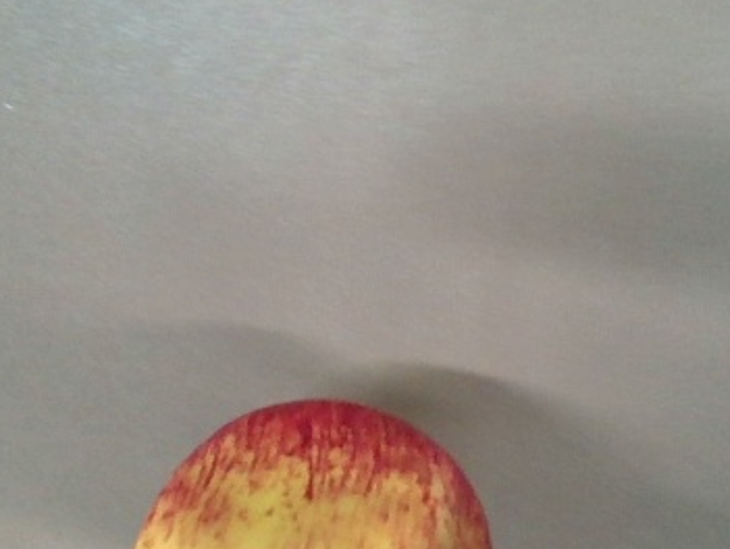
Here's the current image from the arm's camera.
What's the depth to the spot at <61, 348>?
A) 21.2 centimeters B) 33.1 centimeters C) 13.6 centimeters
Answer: A
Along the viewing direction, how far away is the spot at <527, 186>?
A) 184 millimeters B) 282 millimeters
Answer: A
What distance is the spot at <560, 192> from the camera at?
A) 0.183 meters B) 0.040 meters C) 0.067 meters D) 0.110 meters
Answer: A
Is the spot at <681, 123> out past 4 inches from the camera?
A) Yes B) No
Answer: A
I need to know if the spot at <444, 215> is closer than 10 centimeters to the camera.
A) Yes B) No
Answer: B
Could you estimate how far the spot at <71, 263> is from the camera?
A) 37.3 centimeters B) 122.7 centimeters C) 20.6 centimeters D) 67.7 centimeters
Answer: C
